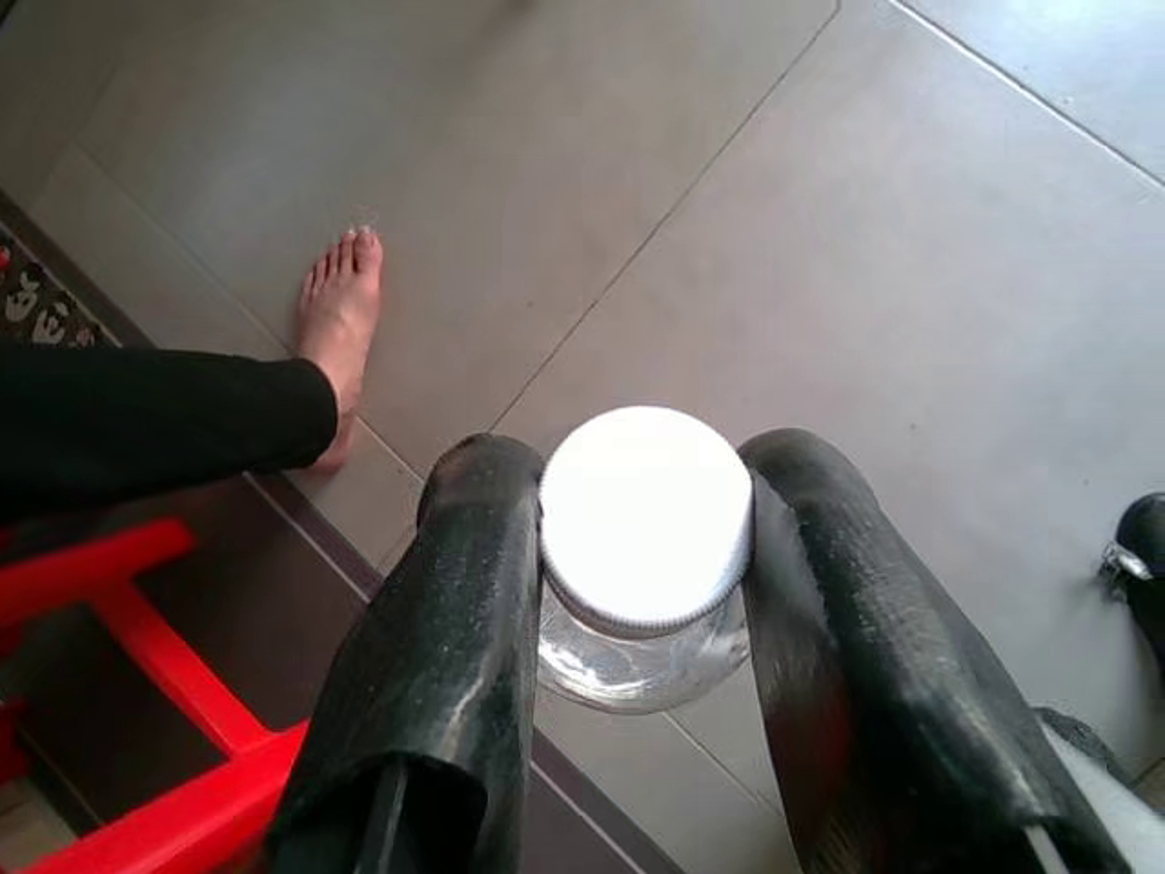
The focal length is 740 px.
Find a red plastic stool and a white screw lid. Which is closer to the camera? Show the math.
Red plastic stool: at (197, 805), depth ≈ 53.2 cm
White screw lid: at (647, 518), depth ≈ 8.8 cm
Compare the depths: 8.8 < 53.2
Closer: white screw lid
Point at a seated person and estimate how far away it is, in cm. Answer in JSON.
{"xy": [339, 328], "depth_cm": 69.5}
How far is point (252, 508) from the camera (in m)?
0.765
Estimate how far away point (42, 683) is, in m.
0.849
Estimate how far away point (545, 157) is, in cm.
68.8
